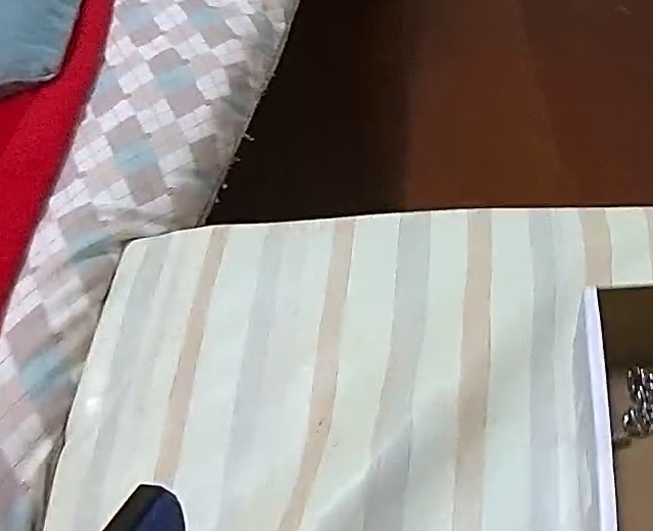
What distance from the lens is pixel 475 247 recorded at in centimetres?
34.1

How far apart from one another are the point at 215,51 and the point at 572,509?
18.00 inches

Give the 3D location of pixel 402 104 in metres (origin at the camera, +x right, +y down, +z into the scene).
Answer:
(0.131, -0.290, 1.098)

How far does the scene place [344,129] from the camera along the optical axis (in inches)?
43.16

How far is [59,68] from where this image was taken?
49.4cm

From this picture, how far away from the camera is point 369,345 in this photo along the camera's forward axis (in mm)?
322

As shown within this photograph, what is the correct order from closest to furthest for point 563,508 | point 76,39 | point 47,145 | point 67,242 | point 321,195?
point 563,508 < point 67,242 < point 47,145 < point 76,39 < point 321,195

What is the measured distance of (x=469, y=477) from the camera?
0.268 metres

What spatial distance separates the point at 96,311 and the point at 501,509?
0.270 m

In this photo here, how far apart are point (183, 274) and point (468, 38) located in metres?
0.987

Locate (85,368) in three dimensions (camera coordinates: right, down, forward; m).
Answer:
(-0.149, 0.060, 0.361)

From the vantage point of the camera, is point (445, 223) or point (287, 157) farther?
point (287, 157)

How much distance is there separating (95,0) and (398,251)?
426 millimetres

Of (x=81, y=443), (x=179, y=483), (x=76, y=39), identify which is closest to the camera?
(x=179, y=483)

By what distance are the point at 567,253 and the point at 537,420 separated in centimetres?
9.6

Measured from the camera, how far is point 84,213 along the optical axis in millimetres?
406

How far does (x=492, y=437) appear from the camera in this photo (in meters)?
0.276

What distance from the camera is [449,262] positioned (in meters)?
0.340

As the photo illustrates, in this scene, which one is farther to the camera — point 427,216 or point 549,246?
point 427,216

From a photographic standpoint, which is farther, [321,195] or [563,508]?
[321,195]

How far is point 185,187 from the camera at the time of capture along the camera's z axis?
459 millimetres

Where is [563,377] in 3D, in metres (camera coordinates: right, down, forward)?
(0.114, 0.054, 0.283)

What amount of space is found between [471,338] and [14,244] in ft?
0.967
